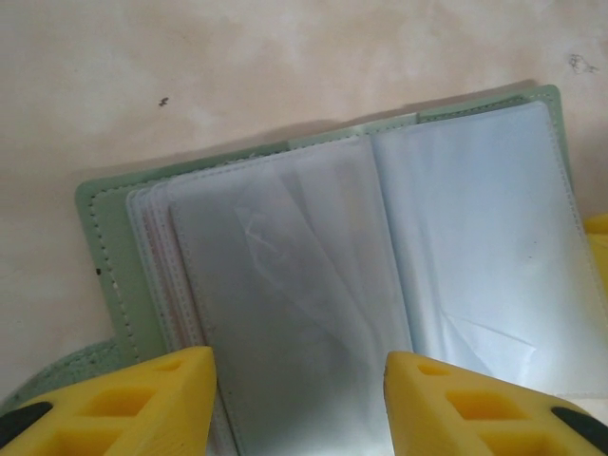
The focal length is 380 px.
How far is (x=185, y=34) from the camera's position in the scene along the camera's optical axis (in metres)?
0.102

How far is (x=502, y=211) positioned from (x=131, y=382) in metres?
0.116

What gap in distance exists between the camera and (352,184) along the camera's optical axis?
0.349 feet

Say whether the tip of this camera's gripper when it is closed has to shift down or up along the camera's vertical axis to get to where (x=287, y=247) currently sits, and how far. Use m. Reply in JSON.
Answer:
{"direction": "up", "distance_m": 0.030}

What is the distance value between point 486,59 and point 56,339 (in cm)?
16.0

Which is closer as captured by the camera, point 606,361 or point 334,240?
point 334,240

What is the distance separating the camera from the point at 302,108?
112mm

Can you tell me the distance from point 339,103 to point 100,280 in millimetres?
85

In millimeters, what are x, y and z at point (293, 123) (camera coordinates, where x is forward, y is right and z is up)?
(111, -1, 32)

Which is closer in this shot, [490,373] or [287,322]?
[287,322]

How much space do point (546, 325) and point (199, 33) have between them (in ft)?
0.471

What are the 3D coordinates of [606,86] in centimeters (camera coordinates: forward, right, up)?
(14.7, 12.3, 5.8)

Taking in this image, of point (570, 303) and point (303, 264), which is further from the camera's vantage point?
point (570, 303)

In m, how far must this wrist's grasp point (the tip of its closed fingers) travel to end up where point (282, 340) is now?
0.011

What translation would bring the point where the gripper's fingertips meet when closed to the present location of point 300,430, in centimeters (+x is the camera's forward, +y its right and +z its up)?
(1.1, 0.0, -2.2)

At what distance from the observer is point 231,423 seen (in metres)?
0.102

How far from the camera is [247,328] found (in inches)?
3.96

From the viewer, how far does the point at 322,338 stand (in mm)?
105

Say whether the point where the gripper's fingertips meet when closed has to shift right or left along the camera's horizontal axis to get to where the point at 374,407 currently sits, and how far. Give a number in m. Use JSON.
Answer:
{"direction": "right", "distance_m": 0.022}

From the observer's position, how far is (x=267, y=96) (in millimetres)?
109

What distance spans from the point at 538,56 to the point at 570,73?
0.017 meters

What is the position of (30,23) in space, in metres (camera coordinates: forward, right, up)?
(0.091, -0.066, 0.051)

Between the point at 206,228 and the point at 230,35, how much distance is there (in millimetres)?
55

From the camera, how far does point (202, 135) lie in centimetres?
10.4

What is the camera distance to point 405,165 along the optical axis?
111 millimetres
